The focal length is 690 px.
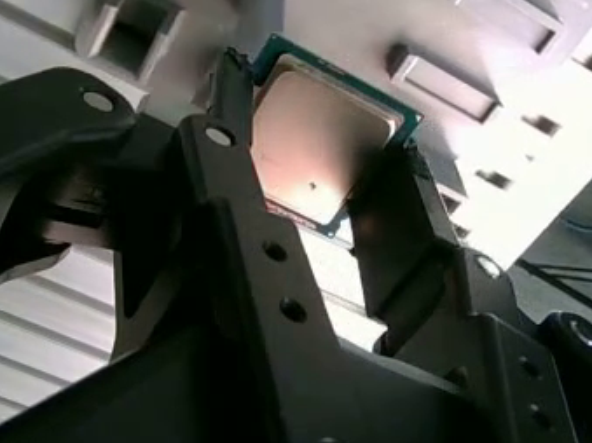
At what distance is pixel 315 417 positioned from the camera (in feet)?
0.227

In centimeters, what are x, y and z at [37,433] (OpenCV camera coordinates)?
(-2.3, 1.9, 6.1)

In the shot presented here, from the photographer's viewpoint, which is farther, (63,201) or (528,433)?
(63,201)

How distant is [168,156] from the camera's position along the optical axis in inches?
4.38

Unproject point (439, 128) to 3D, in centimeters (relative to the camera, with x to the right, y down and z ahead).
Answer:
(7.5, -5.0, 36.6)

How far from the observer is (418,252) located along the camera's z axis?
5.08 inches

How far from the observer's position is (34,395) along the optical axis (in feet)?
1.613

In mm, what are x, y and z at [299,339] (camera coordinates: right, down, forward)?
(0, 13, 78)

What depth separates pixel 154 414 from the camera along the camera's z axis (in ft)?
0.226

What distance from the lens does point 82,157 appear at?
0.101 metres

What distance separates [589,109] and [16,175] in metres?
0.344

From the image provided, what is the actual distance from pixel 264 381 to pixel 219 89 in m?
0.079

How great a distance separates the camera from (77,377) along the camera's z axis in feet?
1.580

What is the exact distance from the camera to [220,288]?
0.276 feet

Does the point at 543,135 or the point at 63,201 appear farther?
the point at 543,135

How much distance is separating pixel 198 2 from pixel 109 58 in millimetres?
54

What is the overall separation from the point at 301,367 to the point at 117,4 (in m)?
0.258

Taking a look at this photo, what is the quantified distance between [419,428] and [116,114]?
0.206ft

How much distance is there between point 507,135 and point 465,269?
0.275 m

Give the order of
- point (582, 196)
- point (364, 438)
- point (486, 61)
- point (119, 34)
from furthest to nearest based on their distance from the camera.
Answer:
1. point (582, 196)
2. point (486, 61)
3. point (119, 34)
4. point (364, 438)

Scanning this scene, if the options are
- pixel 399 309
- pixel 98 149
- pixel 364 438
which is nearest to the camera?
pixel 364 438

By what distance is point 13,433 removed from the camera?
61 mm

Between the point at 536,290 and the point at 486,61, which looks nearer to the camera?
the point at 486,61
